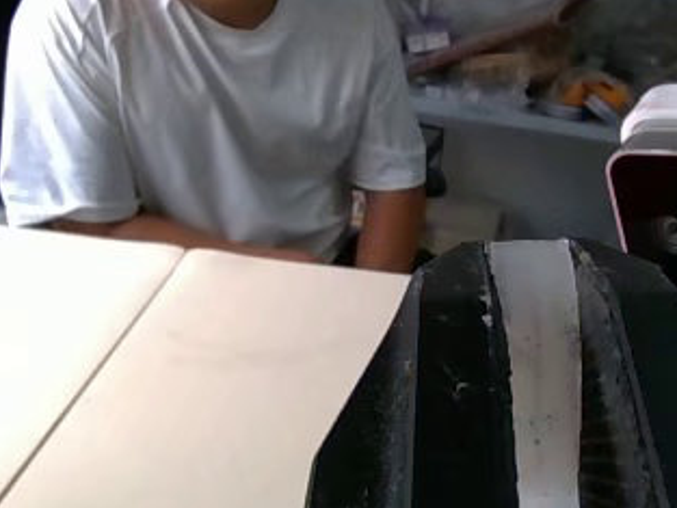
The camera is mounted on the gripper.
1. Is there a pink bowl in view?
Nope.
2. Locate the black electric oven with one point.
I can't answer that: there isn't a black electric oven in the photo.
